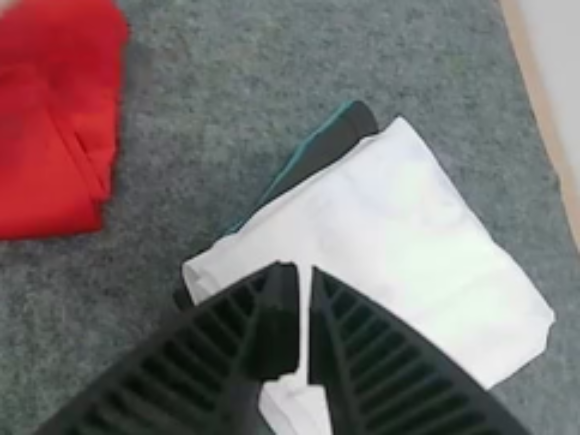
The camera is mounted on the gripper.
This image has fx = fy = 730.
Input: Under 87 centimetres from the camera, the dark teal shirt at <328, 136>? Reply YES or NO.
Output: YES
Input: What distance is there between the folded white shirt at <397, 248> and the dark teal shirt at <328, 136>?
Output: They're about 8.0 centimetres apart.
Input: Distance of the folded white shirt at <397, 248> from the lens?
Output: 37.9 centimetres from the camera.
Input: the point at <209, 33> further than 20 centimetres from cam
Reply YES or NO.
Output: YES
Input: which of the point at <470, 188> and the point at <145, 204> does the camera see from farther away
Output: The point at <470, 188> is more distant.
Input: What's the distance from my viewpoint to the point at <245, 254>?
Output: It's roughly 33.6 centimetres from the lens.
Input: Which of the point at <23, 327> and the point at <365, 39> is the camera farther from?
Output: The point at <365, 39>, by depth.
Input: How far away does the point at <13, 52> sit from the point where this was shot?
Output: I'd say 35.4 centimetres.
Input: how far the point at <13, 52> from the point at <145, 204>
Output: They're about 9.5 centimetres apart.
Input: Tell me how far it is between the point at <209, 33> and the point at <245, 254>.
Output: Best guess: 16.9 centimetres.
